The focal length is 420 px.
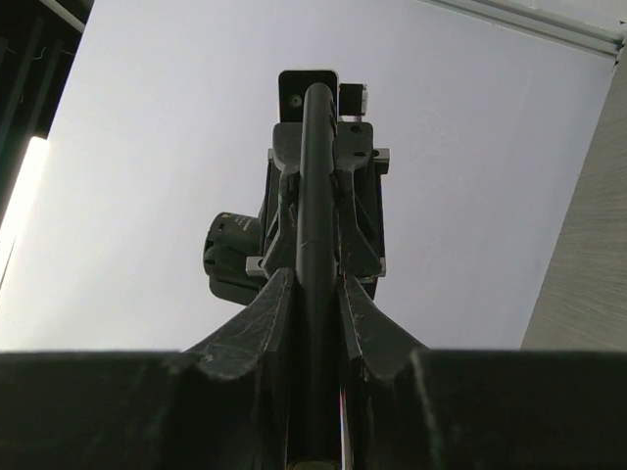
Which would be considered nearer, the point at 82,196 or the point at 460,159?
the point at 460,159

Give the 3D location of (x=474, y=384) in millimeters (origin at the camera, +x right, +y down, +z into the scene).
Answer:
(13, 12, 32)

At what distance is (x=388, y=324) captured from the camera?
0.097 meters

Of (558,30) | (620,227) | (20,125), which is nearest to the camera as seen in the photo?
(620,227)

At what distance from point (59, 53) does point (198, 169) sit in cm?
195.3

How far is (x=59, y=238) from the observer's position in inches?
31.91

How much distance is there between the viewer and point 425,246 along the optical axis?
29.67 inches

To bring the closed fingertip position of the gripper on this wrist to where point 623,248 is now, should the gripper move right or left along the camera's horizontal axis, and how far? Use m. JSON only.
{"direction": "right", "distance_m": 0.370}

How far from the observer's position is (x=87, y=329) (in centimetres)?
80.1

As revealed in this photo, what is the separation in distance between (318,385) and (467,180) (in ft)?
2.340

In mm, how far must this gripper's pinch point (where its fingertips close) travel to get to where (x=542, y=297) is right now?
618

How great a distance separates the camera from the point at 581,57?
0.732 m

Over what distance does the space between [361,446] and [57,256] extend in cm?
89.5

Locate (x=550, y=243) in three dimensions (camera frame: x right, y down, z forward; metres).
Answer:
(0.417, 0.015, 0.730)

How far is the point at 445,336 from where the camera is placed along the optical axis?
29.50 inches

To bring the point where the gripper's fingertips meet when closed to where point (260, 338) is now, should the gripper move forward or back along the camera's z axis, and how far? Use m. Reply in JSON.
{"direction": "back", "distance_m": 0.061}

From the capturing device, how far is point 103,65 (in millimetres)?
809

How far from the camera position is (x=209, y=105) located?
2.595ft

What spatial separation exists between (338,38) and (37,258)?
70.0 centimetres

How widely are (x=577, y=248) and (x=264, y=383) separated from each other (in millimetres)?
656

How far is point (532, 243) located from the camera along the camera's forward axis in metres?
0.733

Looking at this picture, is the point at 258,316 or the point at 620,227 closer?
the point at 258,316

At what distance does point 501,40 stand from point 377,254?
70.0cm

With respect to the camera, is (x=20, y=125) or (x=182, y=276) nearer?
(x=182, y=276)

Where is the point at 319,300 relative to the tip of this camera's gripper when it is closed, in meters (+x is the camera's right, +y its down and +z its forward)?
(0.001, 0.001, -0.028)

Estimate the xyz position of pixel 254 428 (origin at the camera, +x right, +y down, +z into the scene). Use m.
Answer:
(-0.008, 0.026, 0.057)

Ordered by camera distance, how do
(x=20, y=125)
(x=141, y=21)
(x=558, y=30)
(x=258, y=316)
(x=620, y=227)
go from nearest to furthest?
(x=258, y=316), (x=620, y=227), (x=558, y=30), (x=141, y=21), (x=20, y=125)
